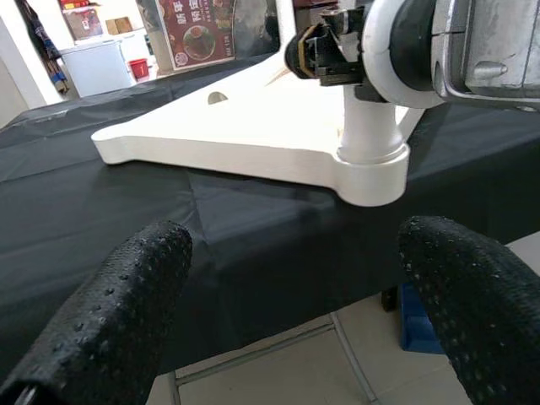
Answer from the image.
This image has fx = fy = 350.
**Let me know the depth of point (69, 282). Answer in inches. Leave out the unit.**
9.2

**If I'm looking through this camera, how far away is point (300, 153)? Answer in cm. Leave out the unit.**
26.6

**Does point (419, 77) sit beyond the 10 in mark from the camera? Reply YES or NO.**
NO

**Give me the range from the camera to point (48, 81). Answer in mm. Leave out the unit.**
1155

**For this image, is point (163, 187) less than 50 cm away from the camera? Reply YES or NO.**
YES

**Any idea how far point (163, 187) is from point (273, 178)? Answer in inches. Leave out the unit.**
4.5

